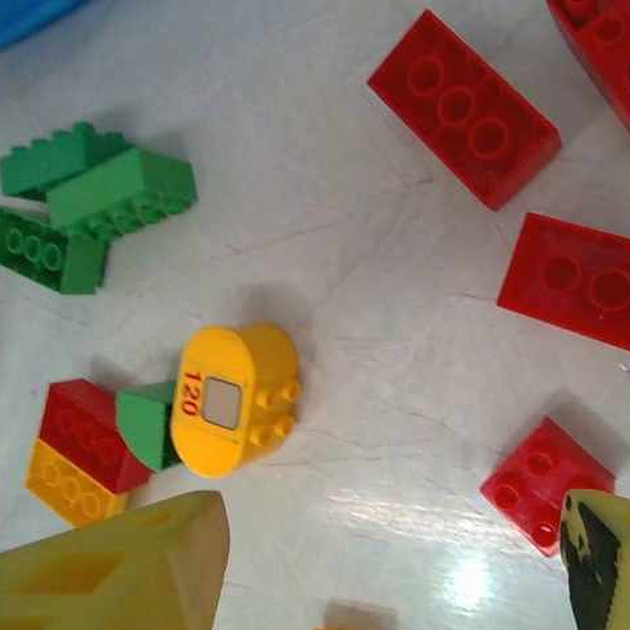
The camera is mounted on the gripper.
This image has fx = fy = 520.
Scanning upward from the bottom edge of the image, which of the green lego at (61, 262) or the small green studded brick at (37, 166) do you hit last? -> the small green studded brick
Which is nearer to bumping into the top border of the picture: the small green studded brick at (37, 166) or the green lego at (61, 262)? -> the small green studded brick
